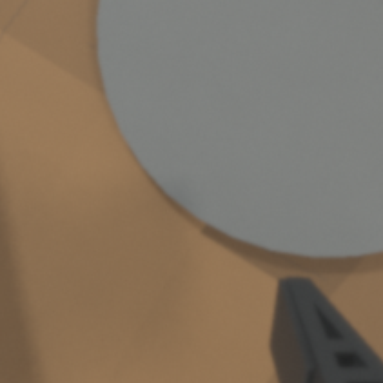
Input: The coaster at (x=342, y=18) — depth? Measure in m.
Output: 0.172 meters
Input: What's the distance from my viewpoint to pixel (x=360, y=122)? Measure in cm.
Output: 17.3 centimeters
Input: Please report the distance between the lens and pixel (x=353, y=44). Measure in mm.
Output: 172 millimeters
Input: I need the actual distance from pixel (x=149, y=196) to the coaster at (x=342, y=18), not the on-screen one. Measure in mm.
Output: 54 millimeters
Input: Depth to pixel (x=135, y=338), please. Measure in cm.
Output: 18.6 centimeters
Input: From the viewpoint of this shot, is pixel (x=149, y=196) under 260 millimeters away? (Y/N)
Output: Y
